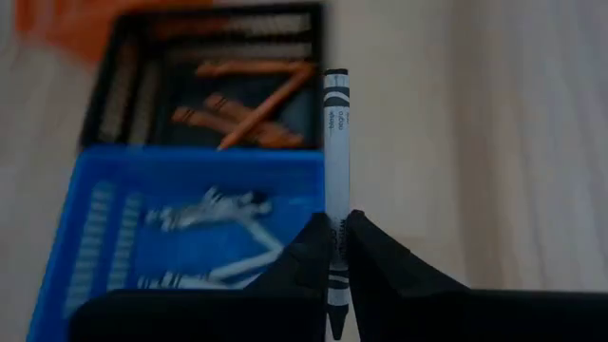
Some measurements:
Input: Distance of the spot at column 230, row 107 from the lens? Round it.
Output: 24 cm
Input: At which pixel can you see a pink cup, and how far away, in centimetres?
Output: The camera can't see the pink cup from here.
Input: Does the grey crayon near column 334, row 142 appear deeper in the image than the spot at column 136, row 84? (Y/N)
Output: N
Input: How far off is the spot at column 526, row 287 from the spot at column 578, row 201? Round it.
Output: 7 cm
